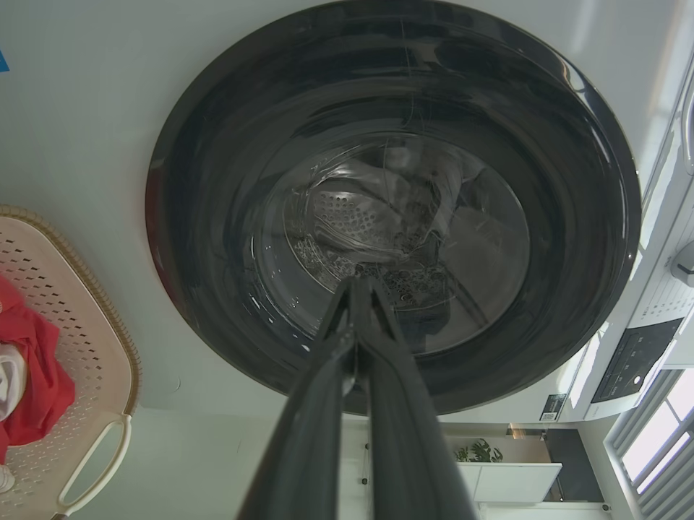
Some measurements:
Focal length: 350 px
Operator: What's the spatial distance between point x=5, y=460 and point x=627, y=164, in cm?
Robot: 68.3 centimeters
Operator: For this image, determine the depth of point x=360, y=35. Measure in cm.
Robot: 26.3 centimeters
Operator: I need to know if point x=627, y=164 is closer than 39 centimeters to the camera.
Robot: Yep
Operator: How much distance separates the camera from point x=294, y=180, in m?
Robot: 0.361 meters
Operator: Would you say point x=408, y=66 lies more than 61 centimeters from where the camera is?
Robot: Nope
